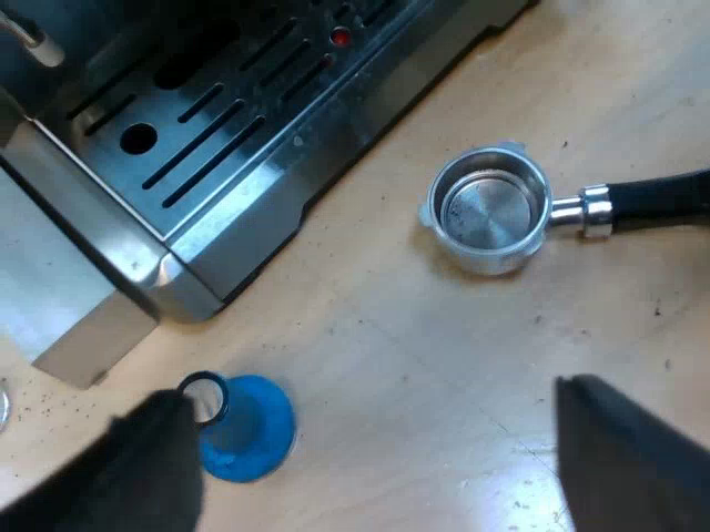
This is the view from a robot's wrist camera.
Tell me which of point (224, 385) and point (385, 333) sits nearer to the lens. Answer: In this photo, of point (224, 385) and point (385, 333), the one closer to the camera is point (224, 385).
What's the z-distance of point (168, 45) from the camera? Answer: Looking through the camera, point (168, 45) is about 0.353 m away.
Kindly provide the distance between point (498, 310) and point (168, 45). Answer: Between point (498, 310) and point (168, 45), the distance is 0.219 m.
